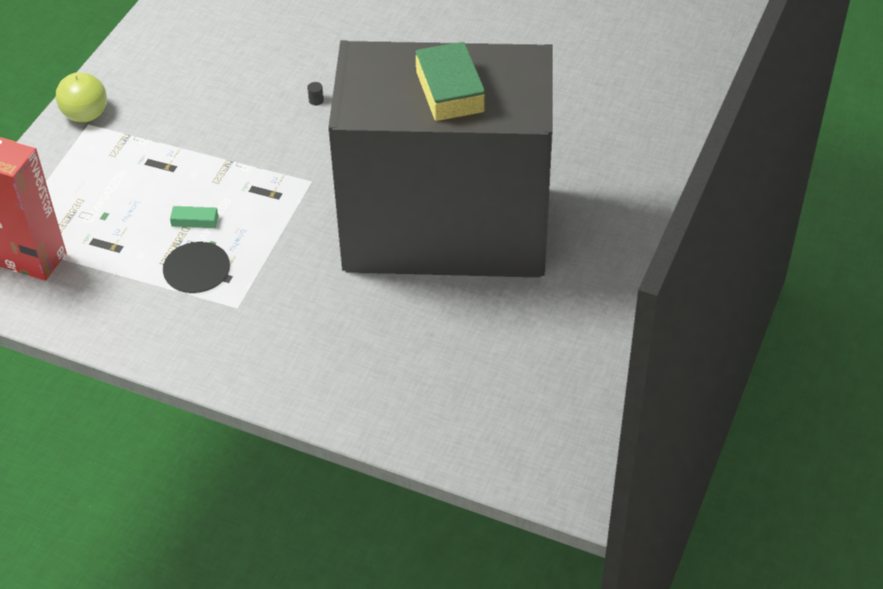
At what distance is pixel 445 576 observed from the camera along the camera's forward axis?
9.275 ft

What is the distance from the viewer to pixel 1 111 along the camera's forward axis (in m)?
3.66

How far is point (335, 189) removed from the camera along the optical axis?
2115 millimetres

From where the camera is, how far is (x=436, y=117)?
2027mm

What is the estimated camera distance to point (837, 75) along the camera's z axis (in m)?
3.70

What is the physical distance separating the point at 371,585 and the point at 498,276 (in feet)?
2.73

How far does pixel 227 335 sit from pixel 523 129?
20.03 inches

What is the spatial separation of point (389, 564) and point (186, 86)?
949mm

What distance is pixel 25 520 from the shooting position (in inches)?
114.92

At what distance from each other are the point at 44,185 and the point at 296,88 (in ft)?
1.64

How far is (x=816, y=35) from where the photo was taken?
2319 millimetres

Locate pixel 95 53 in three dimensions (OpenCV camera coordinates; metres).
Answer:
(-0.570, -0.396, 2.562)

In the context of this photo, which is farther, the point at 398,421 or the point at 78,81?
the point at 78,81

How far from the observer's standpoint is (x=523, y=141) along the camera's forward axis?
202.6 cm

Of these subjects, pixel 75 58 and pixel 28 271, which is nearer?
pixel 28 271

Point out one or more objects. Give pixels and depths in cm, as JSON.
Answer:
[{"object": "block", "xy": [194, 216], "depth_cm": 229.1}, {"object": "sponge", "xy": [450, 81], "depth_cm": 202.8}]

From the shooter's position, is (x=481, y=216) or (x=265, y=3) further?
(x=265, y=3)

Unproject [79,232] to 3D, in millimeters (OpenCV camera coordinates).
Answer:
(-535, -92, 2299)
